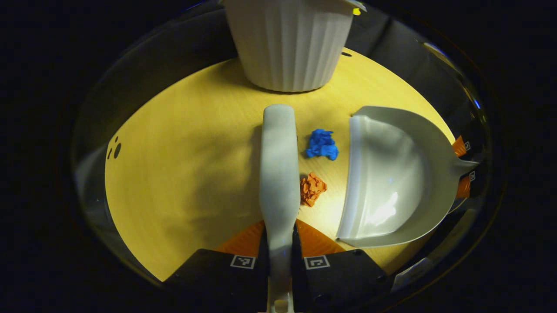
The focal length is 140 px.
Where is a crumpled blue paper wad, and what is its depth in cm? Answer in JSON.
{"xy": [322, 144], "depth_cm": 16.0}
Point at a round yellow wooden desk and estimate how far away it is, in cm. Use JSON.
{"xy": [183, 165], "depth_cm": 16.9}
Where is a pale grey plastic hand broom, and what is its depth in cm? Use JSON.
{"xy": [279, 165], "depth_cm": 12.1}
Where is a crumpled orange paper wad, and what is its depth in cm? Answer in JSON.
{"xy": [312, 189], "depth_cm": 14.3}
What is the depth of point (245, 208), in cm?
15.2
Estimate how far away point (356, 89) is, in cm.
21.3
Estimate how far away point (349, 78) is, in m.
0.23
